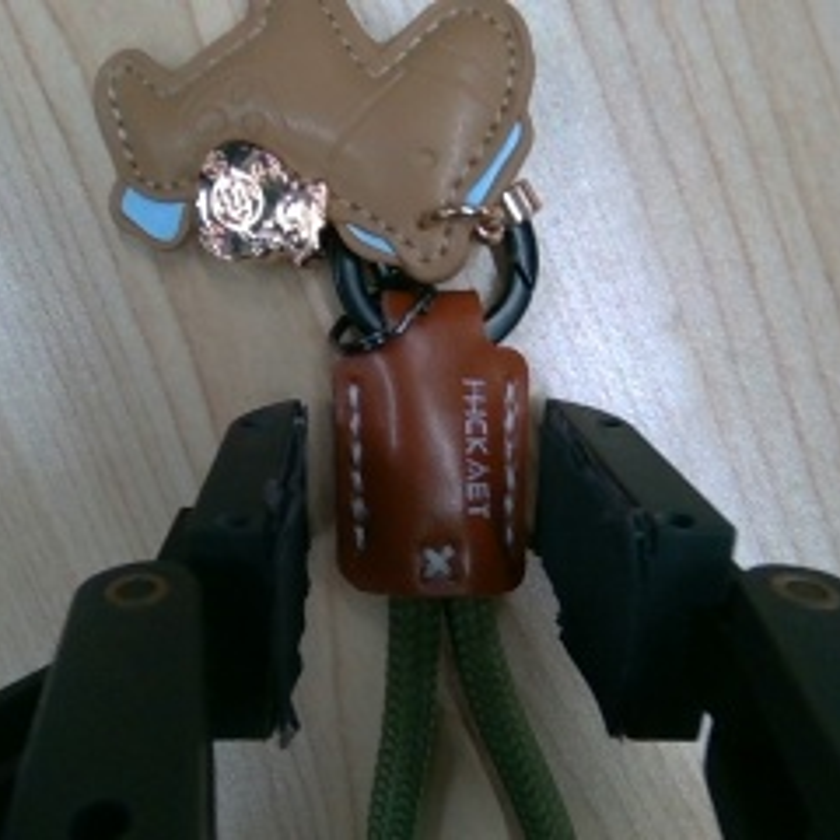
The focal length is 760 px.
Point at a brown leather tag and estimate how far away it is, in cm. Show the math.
Position in the image: (435, 393)
Edges: (430, 306), (430, 593)
Apparent span = 593 − 306 = 287 px
Real span ≈ 3.6 cm
Distance from the camera = focal length × real span ÷ apparent span = 760 × 3.6 ÷ 287 = 9.5 cm
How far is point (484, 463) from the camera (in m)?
0.089
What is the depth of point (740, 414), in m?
0.109
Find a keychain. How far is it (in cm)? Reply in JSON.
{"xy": [327, 145], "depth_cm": 9.4}
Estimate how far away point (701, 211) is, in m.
0.106
